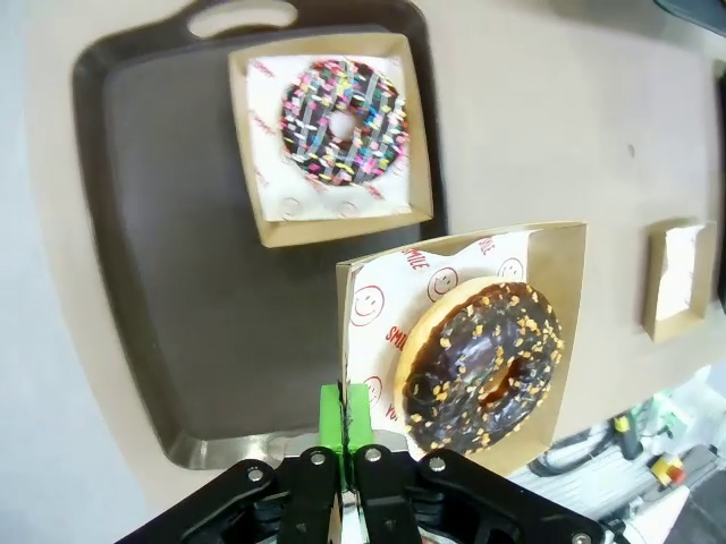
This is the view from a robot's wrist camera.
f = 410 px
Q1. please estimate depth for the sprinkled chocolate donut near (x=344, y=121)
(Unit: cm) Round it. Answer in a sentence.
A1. I'd say 27 cm.

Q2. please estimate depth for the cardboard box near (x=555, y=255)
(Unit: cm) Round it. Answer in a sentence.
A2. I'd say 19 cm.

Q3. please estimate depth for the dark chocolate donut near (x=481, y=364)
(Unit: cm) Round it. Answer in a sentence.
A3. I'd say 16 cm.

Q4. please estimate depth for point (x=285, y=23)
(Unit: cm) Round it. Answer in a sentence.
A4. I'd say 28 cm.

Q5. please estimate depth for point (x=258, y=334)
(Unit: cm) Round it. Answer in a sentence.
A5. I'd say 34 cm.

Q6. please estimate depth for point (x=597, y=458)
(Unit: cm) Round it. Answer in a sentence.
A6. I'd say 71 cm.

